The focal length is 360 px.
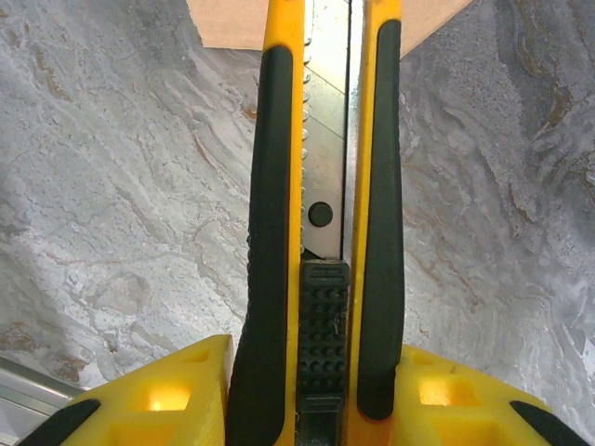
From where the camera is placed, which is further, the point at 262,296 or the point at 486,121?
the point at 486,121

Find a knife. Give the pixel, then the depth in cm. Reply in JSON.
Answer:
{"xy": [325, 214], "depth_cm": 8.3}

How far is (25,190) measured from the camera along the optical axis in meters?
0.22

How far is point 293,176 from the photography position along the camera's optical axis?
0.245 feet

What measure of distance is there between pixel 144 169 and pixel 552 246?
0.32 meters

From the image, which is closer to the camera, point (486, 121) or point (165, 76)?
point (165, 76)

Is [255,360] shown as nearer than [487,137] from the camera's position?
Yes

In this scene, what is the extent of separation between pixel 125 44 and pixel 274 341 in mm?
224

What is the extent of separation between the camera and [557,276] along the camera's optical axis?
303 mm

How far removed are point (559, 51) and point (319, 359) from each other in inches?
12.60

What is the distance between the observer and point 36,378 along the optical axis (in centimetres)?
23.9

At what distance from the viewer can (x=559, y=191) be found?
0.29 m

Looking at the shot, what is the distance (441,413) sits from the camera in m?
0.06

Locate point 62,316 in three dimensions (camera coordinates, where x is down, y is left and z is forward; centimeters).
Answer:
(6.1, 15.5, 23.7)

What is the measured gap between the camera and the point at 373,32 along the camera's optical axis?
7.5 centimetres

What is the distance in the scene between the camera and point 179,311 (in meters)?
0.25

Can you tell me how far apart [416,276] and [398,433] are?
9.05 inches

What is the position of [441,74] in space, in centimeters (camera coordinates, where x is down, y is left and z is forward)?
(-10.8, -10.3, 26.1)
